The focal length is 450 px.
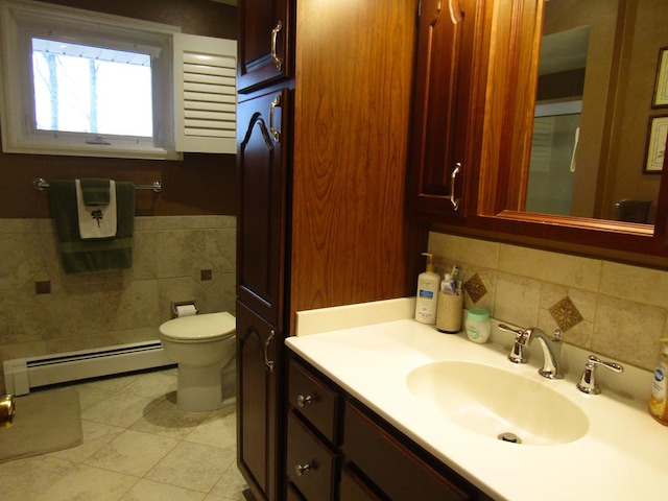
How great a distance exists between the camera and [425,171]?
4.58ft

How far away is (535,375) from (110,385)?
2508 millimetres

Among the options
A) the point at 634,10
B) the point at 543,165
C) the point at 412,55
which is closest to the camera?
the point at 634,10

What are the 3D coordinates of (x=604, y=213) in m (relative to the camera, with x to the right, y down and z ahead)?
(0.60, -0.08, 1.01)

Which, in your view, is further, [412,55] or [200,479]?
[200,479]

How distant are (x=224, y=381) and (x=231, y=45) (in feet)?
6.57

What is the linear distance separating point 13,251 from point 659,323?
294cm

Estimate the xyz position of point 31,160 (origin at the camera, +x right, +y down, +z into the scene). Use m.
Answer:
(-1.67, -0.50, 2.51)

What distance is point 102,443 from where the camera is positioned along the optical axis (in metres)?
2.17

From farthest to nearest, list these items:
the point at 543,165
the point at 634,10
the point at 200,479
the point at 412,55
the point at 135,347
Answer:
1. the point at 135,347
2. the point at 200,479
3. the point at 412,55
4. the point at 543,165
5. the point at 634,10

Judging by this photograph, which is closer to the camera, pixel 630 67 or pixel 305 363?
pixel 630 67

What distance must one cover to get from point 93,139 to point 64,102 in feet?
0.81

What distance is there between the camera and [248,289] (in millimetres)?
1646

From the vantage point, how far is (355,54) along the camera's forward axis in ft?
4.30

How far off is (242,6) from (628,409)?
5.33ft

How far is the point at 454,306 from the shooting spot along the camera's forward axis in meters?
1.44

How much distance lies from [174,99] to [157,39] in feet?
1.33

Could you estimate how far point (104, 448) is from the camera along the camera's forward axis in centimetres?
213

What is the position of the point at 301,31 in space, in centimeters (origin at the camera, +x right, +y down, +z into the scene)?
(-9, -59, 122)

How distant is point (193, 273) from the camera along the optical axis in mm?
3010

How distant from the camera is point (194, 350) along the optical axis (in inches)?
93.1

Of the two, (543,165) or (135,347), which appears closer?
(543,165)

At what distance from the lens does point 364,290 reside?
4.86ft
